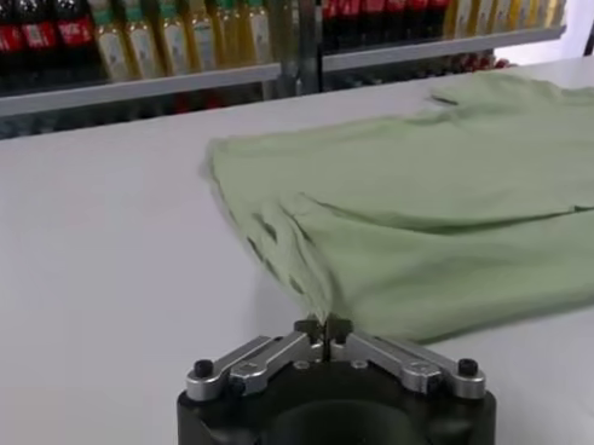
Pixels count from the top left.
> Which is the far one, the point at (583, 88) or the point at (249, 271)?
the point at (583, 88)
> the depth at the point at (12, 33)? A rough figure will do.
around 875 millimeters
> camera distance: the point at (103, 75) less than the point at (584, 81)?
no
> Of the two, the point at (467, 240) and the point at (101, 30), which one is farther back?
the point at (101, 30)
